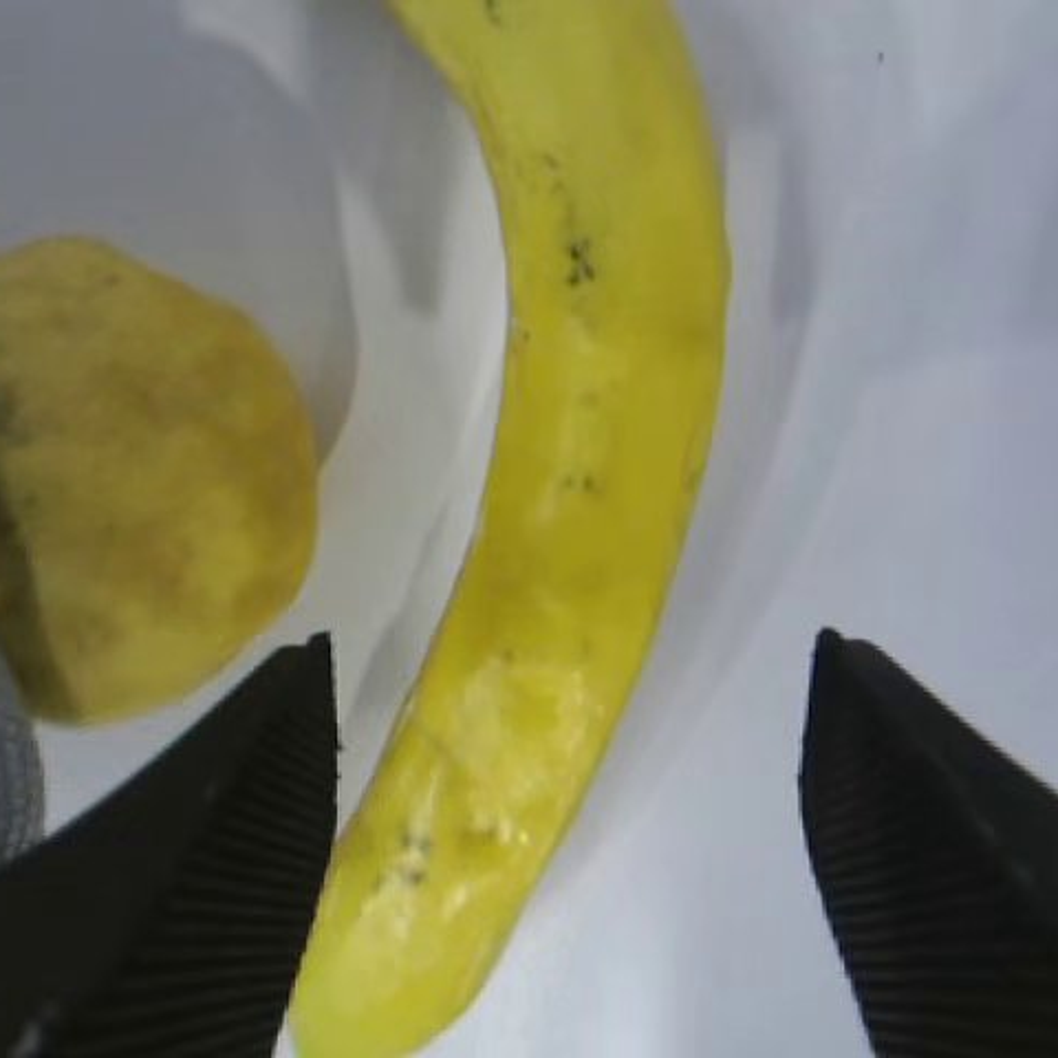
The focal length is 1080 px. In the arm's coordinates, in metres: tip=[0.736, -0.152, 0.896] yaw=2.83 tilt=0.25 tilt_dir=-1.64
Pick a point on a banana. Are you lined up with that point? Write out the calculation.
Banana: pixel (558, 486)
Where the gripper would land: (578, 597)
Error right in the image: about -0.004 m
Error up in the image: about 0.018 m
Image right, in the arm's axes = (cos(yaw), sin(yaw)) = (cos(2.83), sin(2.83)) = (-0.952, 0.307)
Image up, in the arm's axes = (-sin(yaw), cos(yaw)) = (-0.307, -0.952)
Move = error right * image right + error up * image up = -0.004 * (-0.952, 0.307) + 0.018 * (-0.307, -0.952) = (-0.002, -0.018) m
Target = tip + move = (0.736, -0.152) + (-0.002, -0.018) = (0.734, -0.170) m
Distance to move = sqrt((-0.002)^2 + (-0.018)^2) = 0.018 m
Lined up (within 0.02 m)? 0.018 < 0.02, so yes
